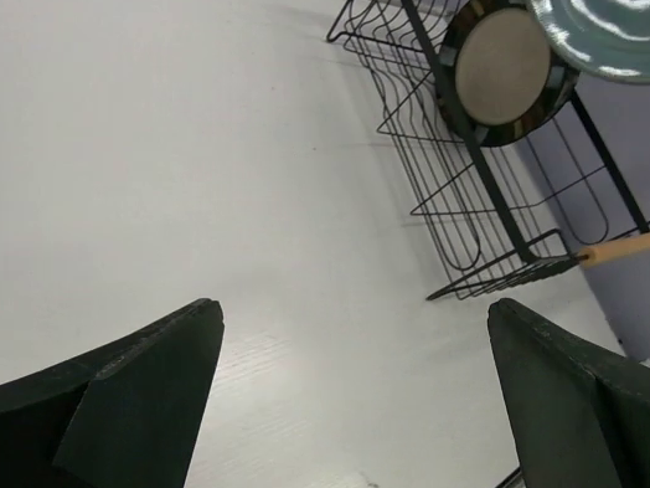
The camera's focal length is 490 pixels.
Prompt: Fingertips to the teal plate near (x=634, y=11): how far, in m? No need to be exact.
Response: 0.41 m.

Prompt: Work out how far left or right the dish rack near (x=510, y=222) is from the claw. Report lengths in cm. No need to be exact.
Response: 13 cm right.

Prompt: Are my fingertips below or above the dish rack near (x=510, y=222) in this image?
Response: Below.

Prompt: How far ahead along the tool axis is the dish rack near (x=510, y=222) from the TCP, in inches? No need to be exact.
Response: 9 in.

